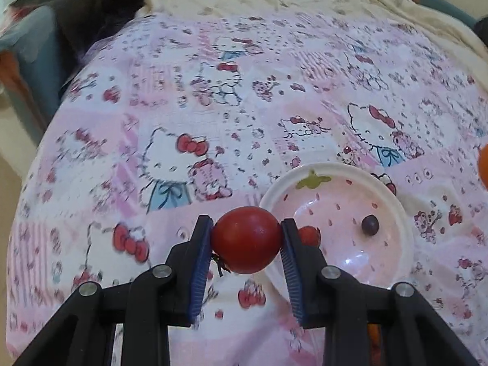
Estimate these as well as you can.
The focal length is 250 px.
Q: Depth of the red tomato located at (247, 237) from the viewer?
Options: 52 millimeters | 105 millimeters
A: 105 millimeters
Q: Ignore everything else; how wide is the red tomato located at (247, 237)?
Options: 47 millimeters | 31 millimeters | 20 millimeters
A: 31 millimeters
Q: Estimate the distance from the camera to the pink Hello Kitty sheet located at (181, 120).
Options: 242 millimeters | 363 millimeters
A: 363 millimeters
